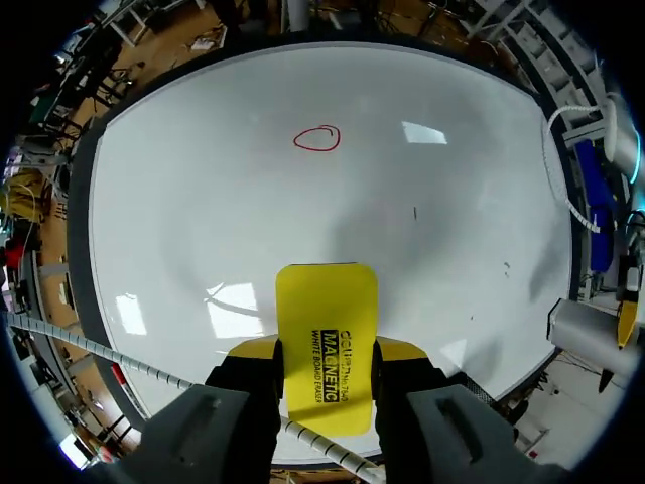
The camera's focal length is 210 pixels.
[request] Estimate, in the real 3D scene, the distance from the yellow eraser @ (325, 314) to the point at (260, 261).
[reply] The distance from the yellow eraser @ (325, 314) to the point at (260, 261) is 11.2cm.
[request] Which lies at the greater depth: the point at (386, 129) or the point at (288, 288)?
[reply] Given the point at (386, 129) and the point at (288, 288), the farther one from the lens is the point at (386, 129).
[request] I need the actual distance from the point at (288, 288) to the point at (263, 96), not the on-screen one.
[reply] The segment joining the point at (288, 288) and the point at (263, 96) has a length of 20.7cm.
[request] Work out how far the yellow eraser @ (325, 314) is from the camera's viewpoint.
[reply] From the viewpoint of this photo, the yellow eraser @ (325, 314) is 9.1cm away.
